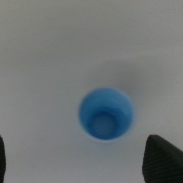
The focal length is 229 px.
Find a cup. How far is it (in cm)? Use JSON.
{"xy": [106, 114], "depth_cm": 35.3}
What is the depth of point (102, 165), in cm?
33.0
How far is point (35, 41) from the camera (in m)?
0.422
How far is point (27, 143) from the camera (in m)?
0.356
